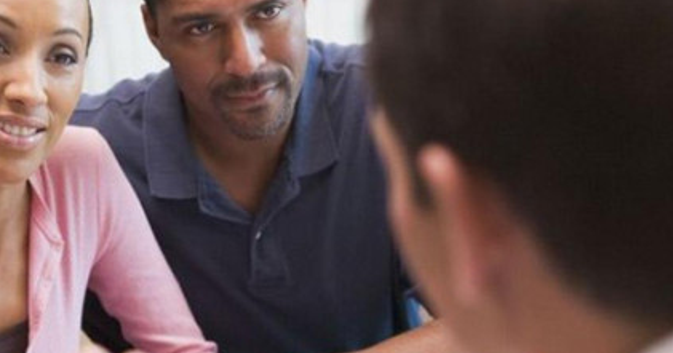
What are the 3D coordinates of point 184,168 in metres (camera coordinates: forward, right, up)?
(1.81, -0.21, 0.01)

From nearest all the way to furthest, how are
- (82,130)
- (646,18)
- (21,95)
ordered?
(646,18), (21,95), (82,130)

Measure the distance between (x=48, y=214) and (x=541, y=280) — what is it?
1.10 metres

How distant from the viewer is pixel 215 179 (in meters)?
1.82

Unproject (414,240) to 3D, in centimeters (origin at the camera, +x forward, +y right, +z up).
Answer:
(63, 4, -3)

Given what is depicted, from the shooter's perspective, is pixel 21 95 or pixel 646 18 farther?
pixel 21 95

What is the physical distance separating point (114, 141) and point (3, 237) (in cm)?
35

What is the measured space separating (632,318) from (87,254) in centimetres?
114

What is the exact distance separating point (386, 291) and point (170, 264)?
0.30 metres

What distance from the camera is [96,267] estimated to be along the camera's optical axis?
1704 millimetres

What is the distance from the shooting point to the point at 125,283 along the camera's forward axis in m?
1.70

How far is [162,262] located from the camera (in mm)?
1730

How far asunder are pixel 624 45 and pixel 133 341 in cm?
130

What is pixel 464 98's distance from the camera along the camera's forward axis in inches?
22.1

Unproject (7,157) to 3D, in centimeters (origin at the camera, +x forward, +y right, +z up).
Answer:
(146, -37, 2)

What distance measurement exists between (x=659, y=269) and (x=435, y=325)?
114 cm

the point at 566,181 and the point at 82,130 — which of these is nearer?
the point at 566,181

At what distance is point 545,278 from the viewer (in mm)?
585

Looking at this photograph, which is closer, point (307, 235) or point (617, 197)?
point (617, 197)

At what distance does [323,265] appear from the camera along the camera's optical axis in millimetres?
1816

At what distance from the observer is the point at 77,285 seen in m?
1.60

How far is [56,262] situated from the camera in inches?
61.8

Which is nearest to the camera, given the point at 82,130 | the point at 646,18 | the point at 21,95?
the point at 646,18
